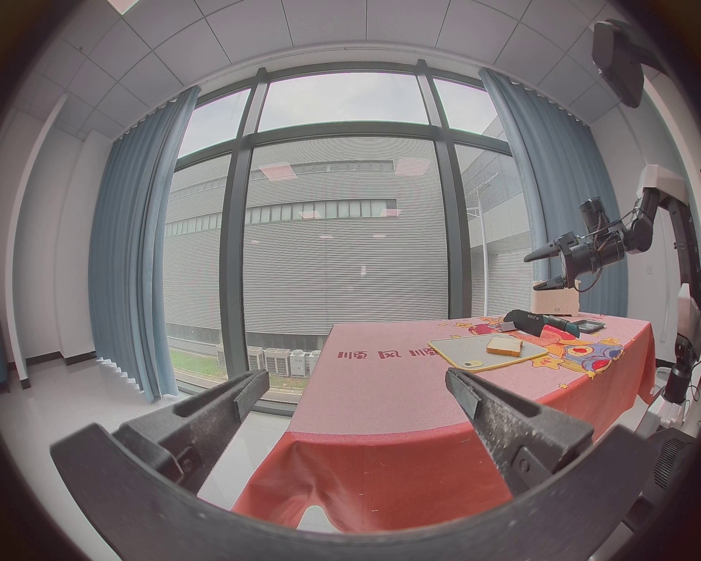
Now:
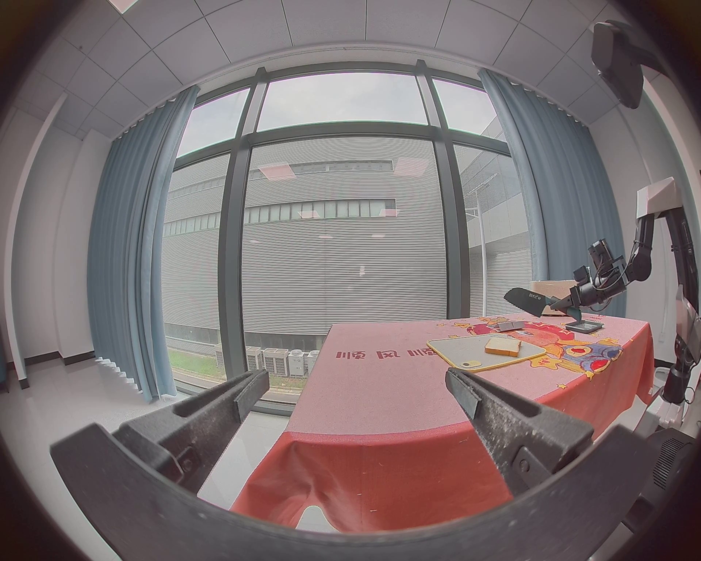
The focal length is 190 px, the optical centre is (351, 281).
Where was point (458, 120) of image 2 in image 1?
[458, 119]
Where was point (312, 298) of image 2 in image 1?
[314, 298]
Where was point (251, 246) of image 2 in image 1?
[254, 246]
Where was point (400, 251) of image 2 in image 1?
[401, 251]
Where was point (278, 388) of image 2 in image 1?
[279, 388]
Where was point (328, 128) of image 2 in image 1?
[329, 128]
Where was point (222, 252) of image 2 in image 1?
[223, 252]
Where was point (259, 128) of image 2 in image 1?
[260, 129]
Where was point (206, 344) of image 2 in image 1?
[207, 344]
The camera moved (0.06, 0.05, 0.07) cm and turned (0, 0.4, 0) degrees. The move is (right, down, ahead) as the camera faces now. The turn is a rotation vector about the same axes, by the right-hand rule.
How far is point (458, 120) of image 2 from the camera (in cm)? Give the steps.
Match in image 1: (458, 119)
Lens distortion: too large to triangulate
Depth by eye ~ 110.3 cm
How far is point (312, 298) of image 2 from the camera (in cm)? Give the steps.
Match in image 1: (314, 298)
Lens distortion: small
Corrected for the turn = (314, 298) rotated by (0, -0.4, 0) degrees = (313, 298)
Shift in x = 313 - 312 = 1 px, too small to triangulate
Depth by eye ~ 117.0 cm
